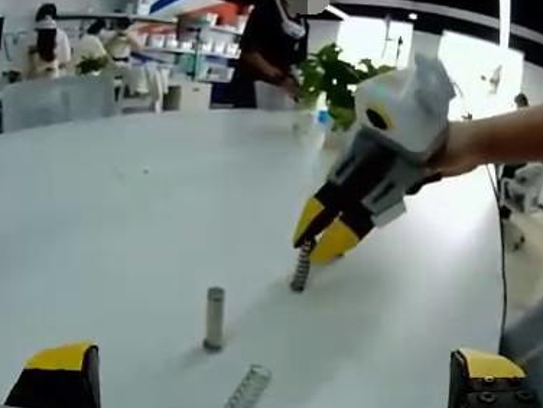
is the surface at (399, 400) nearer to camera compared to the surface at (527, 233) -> Yes
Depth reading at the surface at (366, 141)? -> 0.28m
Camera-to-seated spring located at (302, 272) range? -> 0.29m
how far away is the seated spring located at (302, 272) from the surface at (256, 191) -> 0.24m
